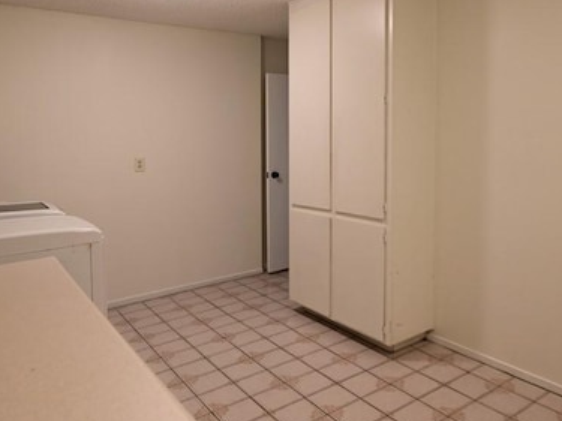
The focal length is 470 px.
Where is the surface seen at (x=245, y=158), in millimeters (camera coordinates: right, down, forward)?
(-336, -499, 4360)

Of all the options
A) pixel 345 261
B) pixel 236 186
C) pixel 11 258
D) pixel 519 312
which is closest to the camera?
pixel 11 258

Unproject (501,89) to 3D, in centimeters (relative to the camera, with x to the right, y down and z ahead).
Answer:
(118, -65, 248)

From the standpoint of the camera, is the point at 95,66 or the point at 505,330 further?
the point at 95,66

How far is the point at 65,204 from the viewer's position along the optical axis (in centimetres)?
351

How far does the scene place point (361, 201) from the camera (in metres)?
2.84

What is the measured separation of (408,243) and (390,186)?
1.25 feet

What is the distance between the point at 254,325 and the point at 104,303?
1182mm

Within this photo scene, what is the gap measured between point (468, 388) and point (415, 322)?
1.68 feet

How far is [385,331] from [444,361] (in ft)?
1.22

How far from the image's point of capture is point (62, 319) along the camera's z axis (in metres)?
1.14

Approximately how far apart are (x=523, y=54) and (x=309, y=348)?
6.77 feet

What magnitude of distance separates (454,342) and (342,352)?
69 cm

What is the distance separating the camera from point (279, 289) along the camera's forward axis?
4.13 m

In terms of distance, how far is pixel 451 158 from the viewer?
2772mm

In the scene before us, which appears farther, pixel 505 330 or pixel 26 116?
pixel 26 116

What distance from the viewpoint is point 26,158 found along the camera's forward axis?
3.31 meters

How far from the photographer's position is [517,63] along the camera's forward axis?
7.84 feet

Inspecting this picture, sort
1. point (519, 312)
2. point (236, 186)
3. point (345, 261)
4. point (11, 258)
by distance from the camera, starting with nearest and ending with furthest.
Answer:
point (11, 258) < point (519, 312) < point (345, 261) < point (236, 186)

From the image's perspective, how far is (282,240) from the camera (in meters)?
4.68

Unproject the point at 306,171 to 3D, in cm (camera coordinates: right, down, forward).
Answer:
(18, -28, 325)

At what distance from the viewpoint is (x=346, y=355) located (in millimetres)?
2854

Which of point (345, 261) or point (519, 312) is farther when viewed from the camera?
point (345, 261)
